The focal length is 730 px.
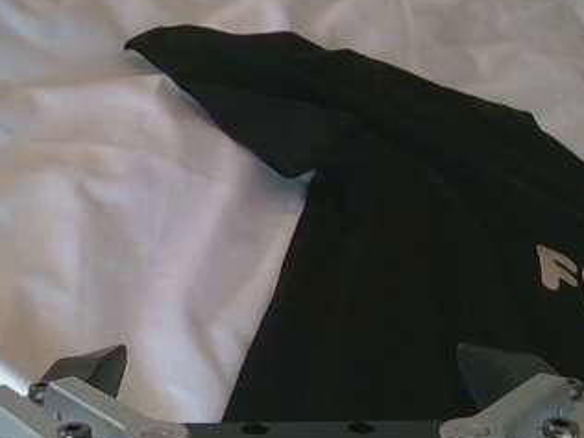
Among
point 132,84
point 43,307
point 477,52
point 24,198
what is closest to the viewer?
point 43,307

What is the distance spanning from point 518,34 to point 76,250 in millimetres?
732

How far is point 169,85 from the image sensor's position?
1.475 feet

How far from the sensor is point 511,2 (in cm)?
102.0

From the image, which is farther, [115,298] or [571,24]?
[571,24]

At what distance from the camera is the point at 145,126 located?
16.26 inches

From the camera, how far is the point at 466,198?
0.512 meters

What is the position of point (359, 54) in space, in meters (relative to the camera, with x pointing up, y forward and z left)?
(0.135, 0.596, -0.055)

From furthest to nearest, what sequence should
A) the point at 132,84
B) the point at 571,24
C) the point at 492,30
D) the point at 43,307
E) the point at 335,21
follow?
the point at 571,24 > the point at 492,30 > the point at 335,21 > the point at 132,84 > the point at 43,307

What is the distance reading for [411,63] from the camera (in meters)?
0.668

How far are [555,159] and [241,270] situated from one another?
0.373m

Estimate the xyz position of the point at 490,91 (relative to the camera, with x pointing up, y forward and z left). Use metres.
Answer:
(0.124, 0.709, -0.191)

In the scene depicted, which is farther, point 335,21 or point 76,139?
point 335,21

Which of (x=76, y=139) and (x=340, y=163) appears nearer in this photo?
(x=76, y=139)

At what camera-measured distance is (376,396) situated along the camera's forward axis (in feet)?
1.094

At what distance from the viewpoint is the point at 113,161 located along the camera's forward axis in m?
0.383

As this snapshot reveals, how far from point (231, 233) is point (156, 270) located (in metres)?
0.055

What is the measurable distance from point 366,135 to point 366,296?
0.457 feet

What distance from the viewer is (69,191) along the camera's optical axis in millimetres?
354

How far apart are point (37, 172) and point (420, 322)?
8.34 inches

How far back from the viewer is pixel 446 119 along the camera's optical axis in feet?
1.892

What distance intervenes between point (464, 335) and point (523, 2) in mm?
788

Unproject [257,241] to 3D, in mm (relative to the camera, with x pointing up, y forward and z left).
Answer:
(-12, 390, 19)
